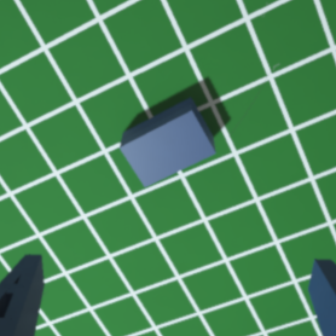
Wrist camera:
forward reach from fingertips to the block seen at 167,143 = 10.5cm
